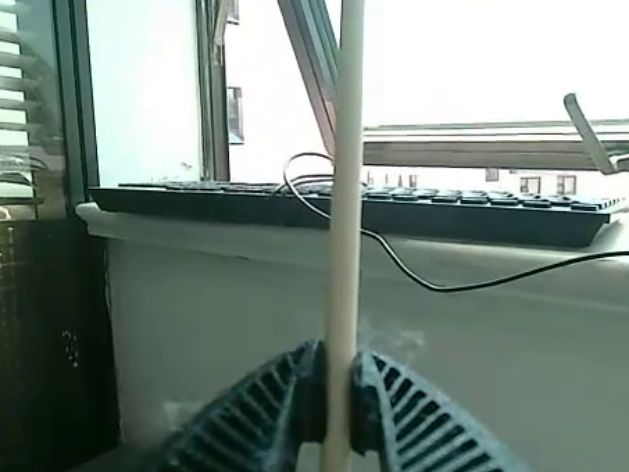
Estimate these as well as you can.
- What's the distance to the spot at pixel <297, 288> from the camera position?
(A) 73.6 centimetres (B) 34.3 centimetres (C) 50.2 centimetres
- (C) 50.2 centimetres
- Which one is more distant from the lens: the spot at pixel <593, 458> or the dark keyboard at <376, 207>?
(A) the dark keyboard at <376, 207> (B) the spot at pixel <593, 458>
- (A) the dark keyboard at <376, 207>
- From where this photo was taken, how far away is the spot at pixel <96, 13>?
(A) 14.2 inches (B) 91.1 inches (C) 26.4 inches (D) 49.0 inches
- (C) 26.4 inches
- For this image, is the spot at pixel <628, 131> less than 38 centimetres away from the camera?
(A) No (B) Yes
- (A) No
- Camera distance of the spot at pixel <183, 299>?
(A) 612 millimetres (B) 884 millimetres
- (A) 612 millimetres
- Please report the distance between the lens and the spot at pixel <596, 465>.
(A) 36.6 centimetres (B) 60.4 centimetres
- (A) 36.6 centimetres
